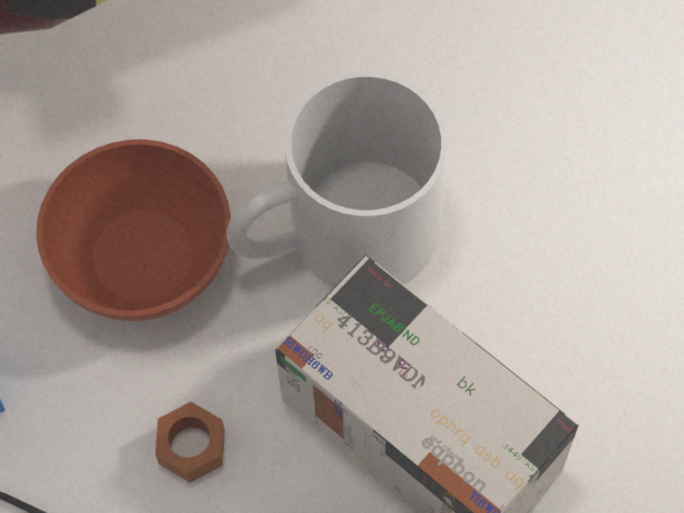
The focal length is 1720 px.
[request] From this vantage point, how far off is pixel (474,345)?
A. 0.452 metres B. 0.254 metres C. 0.804 metres
[reply] C
[request] I want to know how far the nut at (184,421) is from the camera.
A. 0.856 metres B. 1.626 metres
[reply] A
[request] I'm checking: the bowl at (133,229) further than 2 metres from the camera?
A. Yes B. No
[reply] B
[request] Estimate how far from the lens the box at (420,401) is.
A. 0.549 metres B. 1.145 metres C. 0.793 metres D. 0.381 metres
[reply] C
[request] what is distance between the nut at (184,421) and the box at (420,401)
A. 0.087 metres B. 0.132 metres
[reply] B
[request] Let me know whether pixel (557,394) is farther from the camera than 0.41 metres.
A. No B. Yes
[reply] B
[request] How far does pixel (424,330) sit from the bowl at (133,229)?
A. 0.125 metres B. 0.186 metres C. 0.276 metres D. 0.084 metres
[reply] B
[request] What's the camera's distance to pixel (424,330)?
A. 1.731 metres B. 0.807 metres C. 0.552 metres D. 1.182 metres
[reply] B
